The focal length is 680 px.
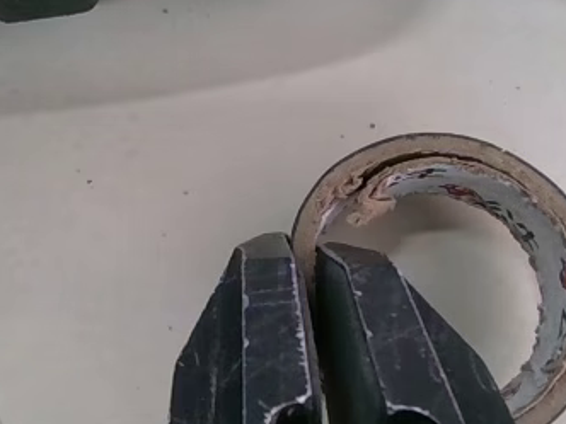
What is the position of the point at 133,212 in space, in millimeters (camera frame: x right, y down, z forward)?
(-27, 0, 120)

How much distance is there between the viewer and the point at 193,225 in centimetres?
12.0

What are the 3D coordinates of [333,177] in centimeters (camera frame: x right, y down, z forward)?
(0.9, -0.6, 11.9)

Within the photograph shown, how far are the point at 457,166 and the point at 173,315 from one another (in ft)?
0.178

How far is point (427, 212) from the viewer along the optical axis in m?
0.124

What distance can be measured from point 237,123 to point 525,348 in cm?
6.5

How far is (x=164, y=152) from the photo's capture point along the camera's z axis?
0.406 feet

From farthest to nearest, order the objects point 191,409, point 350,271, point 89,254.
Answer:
point 89,254, point 350,271, point 191,409

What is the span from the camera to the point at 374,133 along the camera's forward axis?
0.127 m

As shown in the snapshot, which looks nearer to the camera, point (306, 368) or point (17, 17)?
point (306, 368)

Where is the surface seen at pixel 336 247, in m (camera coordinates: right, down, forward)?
(0.009, 0.006, 0.115)

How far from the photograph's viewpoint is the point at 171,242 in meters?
0.120

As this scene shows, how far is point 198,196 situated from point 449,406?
0.068m

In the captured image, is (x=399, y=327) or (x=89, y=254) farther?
(x=89, y=254)

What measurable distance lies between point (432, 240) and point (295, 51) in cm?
4.4

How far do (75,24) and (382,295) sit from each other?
80 millimetres

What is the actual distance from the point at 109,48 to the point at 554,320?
9.5 cm

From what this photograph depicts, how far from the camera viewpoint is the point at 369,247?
4.84 inches

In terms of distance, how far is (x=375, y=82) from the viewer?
0.429 feet

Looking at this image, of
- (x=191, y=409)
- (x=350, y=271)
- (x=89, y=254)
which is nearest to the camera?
(x=191, y=409)

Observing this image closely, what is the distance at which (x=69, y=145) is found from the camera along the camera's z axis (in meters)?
0.122

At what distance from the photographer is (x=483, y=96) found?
5.23 inches

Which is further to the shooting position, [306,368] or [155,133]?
[155,133]
